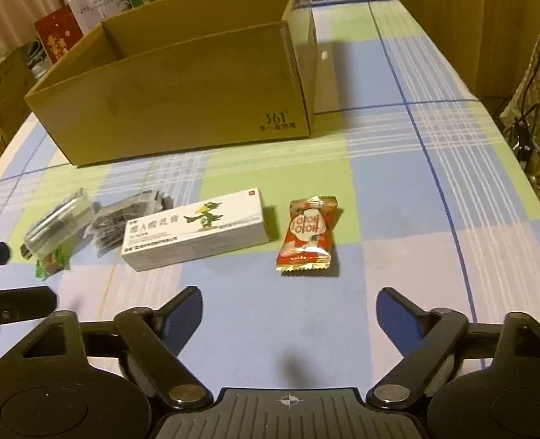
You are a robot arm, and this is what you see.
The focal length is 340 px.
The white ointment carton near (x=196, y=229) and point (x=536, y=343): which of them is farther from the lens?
The white ointment carton near (x=196, y=229)
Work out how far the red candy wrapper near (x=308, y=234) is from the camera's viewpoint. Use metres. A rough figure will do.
About 0.26 metres
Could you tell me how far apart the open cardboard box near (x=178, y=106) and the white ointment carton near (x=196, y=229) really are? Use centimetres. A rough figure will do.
About 14 centimetres
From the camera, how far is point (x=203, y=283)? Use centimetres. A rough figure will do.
About 27 centimetres
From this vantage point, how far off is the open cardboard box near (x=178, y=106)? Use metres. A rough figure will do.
About 0.33 metres
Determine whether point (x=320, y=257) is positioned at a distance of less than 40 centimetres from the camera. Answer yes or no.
Yes
